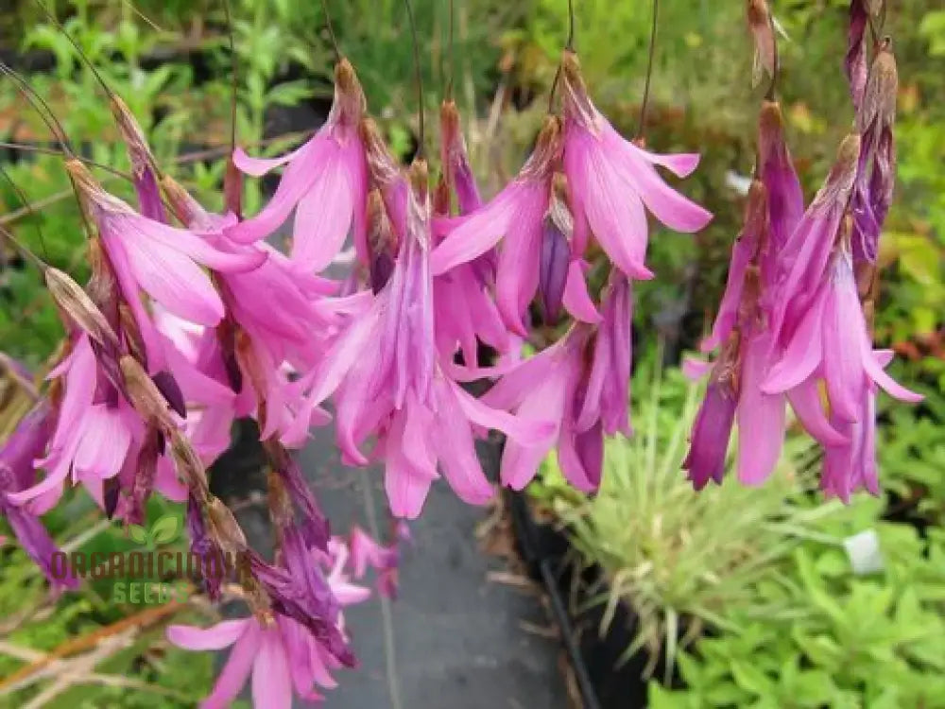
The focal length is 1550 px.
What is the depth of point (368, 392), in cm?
19.5
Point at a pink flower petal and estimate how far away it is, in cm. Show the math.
Location: (758, 417)
Edge pixels: (758, 337), (758, 483)
Span in pixels = 483 - 337 = 146 px
Physical span ~ 2.0 cm
Distance from the camera = focal length * physical span / span in pixels = 1550 * 2.0 / 146 = 21.2 cm
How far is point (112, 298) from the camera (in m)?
0.194
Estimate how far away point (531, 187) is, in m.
0.198
